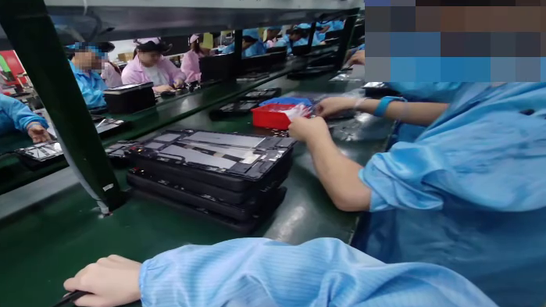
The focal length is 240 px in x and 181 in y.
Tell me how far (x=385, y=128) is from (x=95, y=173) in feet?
2.670

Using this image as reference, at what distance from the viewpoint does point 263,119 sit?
34.35 inches

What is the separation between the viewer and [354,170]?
1.504 ft

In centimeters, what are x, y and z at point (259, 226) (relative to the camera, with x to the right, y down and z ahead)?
(-1.6, 14.8, 39.1)

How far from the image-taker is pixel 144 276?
219mm

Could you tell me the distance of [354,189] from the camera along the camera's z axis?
1.453ft

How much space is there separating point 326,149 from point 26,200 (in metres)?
0.649

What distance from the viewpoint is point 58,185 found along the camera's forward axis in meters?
0.455

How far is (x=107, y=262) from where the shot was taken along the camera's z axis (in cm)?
22.6

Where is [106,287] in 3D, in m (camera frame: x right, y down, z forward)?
(-0.165, 0.193, 0.197)

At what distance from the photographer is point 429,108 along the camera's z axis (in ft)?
2.818

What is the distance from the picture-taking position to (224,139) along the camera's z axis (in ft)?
1.446

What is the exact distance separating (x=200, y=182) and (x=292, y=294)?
0.662 feet

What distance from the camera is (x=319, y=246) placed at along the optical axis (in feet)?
0.942

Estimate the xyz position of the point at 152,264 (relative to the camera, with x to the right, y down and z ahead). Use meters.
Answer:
(-0.124, 0.166, 0.233)

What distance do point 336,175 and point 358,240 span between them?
0.857 feet

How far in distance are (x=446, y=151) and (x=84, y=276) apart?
1.532 ft
